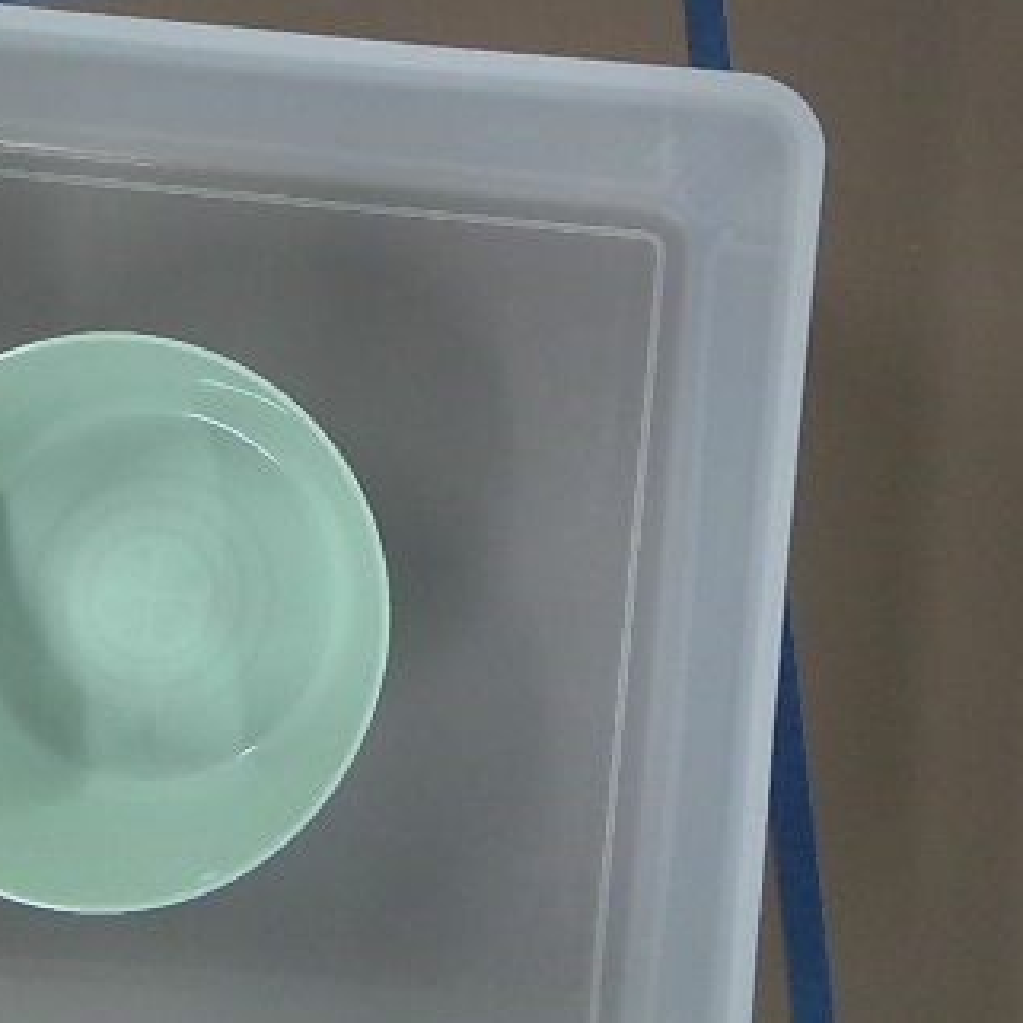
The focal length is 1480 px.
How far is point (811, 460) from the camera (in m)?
0.36
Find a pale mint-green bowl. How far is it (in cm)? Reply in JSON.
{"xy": [109, 581], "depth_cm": 35.7}
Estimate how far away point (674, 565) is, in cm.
35.5
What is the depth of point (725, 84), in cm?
26.4
